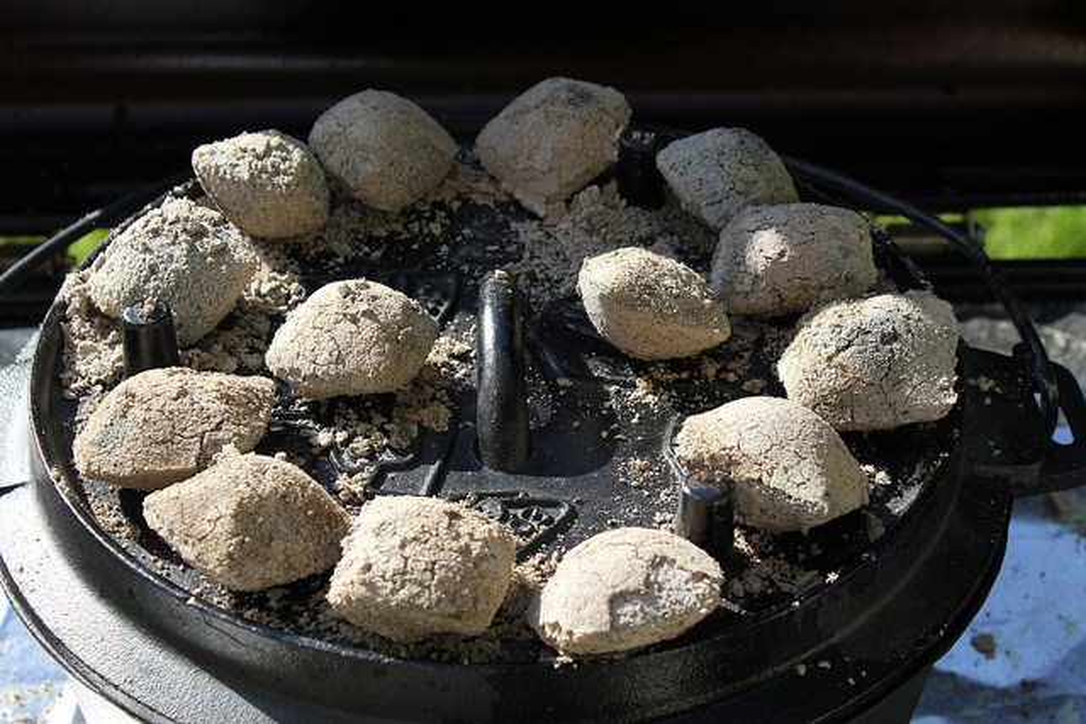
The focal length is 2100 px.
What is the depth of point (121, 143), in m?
0.81
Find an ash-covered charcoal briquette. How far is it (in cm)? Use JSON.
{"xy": [250, 523], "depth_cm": 49.6}
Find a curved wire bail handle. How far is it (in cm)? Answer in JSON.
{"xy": [968, 248], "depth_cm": 67.8}
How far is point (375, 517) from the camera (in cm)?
49.8
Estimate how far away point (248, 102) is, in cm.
81.5
